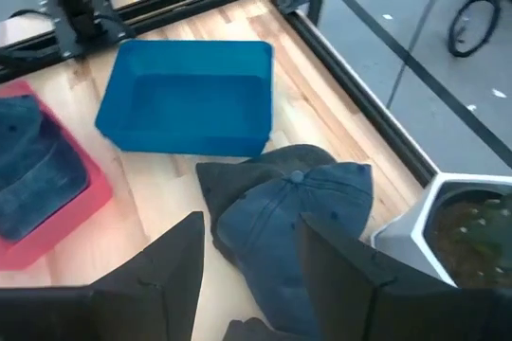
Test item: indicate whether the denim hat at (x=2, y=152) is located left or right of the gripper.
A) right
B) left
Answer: B
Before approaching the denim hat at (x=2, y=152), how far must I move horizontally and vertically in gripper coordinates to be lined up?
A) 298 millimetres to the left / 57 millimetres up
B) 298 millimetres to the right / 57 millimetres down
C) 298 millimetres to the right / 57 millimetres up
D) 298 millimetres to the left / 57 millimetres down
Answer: D
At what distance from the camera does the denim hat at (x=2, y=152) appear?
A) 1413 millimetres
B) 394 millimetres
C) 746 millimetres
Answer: B
